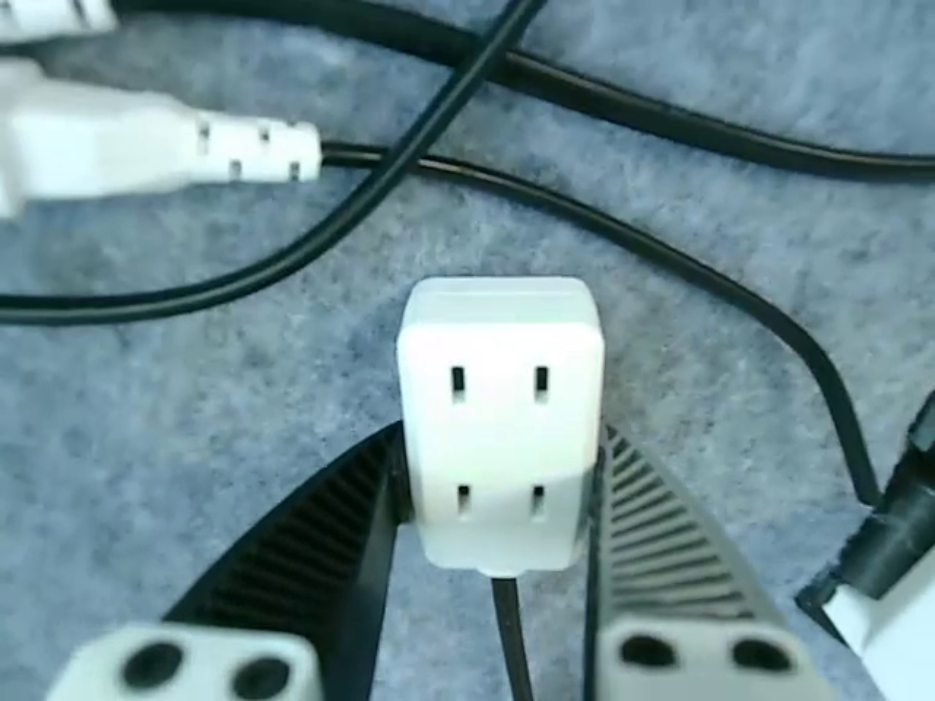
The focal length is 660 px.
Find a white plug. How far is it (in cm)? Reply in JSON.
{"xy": [498, 354], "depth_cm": 10.3}
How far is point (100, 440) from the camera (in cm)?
13.0
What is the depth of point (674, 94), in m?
0.113
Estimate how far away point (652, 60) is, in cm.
11.1
